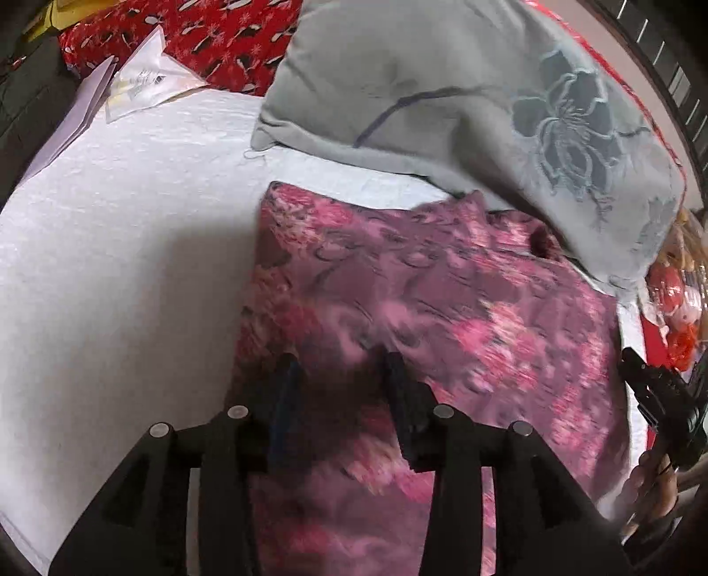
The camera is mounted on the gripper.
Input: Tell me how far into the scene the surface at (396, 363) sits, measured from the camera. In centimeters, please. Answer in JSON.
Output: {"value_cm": 10.7}
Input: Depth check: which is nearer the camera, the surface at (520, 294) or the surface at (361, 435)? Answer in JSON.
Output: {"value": "surface at (361, 435)"}
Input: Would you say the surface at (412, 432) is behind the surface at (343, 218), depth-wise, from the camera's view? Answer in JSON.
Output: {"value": false}
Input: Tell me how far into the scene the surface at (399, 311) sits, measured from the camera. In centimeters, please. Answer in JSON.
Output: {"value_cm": 13.6}
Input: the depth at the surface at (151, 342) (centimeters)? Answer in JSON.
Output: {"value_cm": 11.8}
